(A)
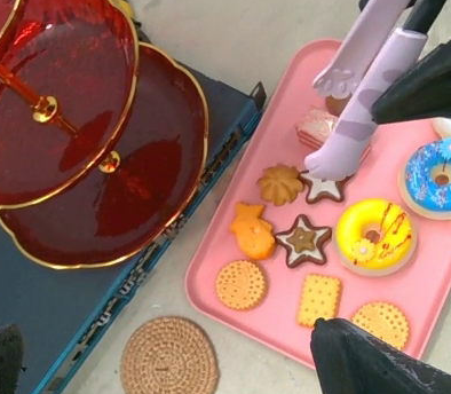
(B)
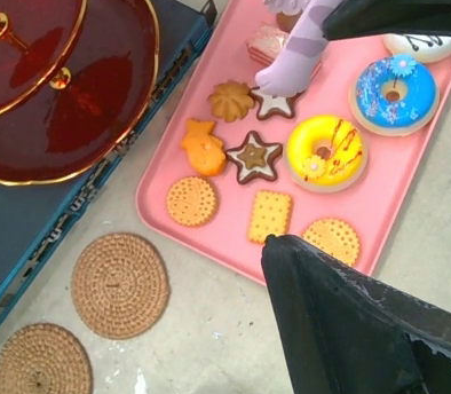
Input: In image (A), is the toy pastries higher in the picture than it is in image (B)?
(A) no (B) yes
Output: A
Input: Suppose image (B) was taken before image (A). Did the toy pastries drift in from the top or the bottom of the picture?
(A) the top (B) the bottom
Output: A
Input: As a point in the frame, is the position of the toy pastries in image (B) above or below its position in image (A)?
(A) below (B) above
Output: B
